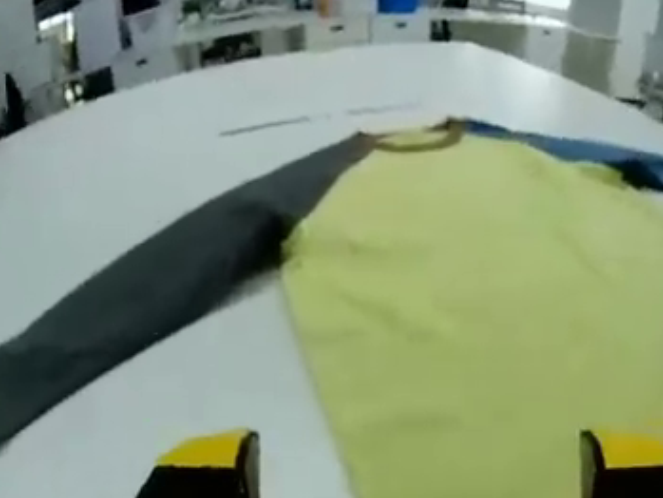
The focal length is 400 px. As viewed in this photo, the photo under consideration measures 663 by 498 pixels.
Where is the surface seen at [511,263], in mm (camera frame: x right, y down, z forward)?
(125, 9, 262)

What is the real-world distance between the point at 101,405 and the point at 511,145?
449 mm

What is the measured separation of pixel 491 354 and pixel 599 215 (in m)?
0.199

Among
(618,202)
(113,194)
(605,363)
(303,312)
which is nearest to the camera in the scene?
(605,363)

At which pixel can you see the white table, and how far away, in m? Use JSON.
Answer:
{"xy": [78, 217], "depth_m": 0.394}

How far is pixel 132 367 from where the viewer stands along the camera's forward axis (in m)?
0.223

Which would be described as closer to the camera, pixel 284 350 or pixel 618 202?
pixel 284 350

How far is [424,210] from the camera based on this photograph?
1.061 ft

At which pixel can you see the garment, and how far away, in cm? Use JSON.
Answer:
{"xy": [525, 331], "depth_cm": 21.2}

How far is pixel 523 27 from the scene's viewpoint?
2414 mm

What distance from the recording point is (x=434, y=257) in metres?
0.275

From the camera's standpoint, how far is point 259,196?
0.370 metres

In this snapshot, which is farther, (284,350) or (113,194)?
(113,194)

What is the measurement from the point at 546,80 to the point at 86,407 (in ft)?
3.043

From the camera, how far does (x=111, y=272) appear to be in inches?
11.90

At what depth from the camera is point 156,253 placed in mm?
312

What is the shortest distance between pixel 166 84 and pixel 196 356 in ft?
2.965

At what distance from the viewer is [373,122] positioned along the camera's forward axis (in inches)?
20.18

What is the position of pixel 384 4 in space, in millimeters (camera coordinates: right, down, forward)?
(272, -1618, 2310)
